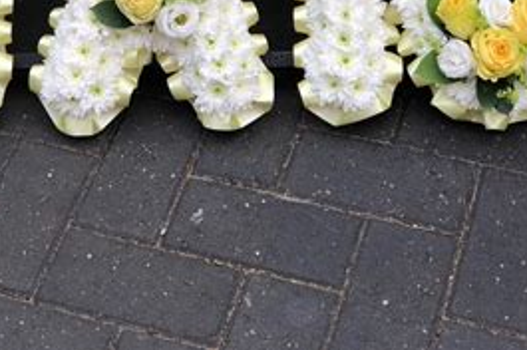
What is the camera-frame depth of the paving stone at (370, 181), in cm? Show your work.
Edge pixels: (291, 160), (467, 196)
Actual span parallel to the image plane ~ 37.0 cm
Span in the image = sqrt((467 - 291)**2 + (196 - 160)**2) = 180 px
Focal length ~ 1370 px
Depth = focal length * actual span / span in the image = 1370 * 37.0 / 180 = 281.6 cm
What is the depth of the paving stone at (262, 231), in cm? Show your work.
Edge pixels: (176, 210), (351, 252)
Actual span parallel to the image plane ~ 36.2 cm
Span in the image = sqrt((351 - 176)**2 + (252 - 210)**2) = 180 px
Depth = focal length * actual span / span in the image = 1370 * 36.2 / 180 = 275.5 cm
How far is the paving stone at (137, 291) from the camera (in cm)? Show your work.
Edge pixels: (52, 263), (227, 308)
Actual span parallel to the image plane ~ 35.3 cm
Span in the image = sqrt((227 - 52)**2 + (308 - 263)**2) = 181 px
Depth = focal length * actual span / span in the image = 1370 * 35.3 / 181 = 267.2 cm
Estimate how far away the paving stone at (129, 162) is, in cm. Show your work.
Edge pixels: (167, 103), (114, 234)
Actual span parallel to the image plane ~ 29.7 cm
Span in the image = sqrt((167 - 114)**2 + (234 - 103)**2) = 141 px
Depth = focal length * actual span / span in the image = 1370 * 29.7 / 141 = 288.6 cm
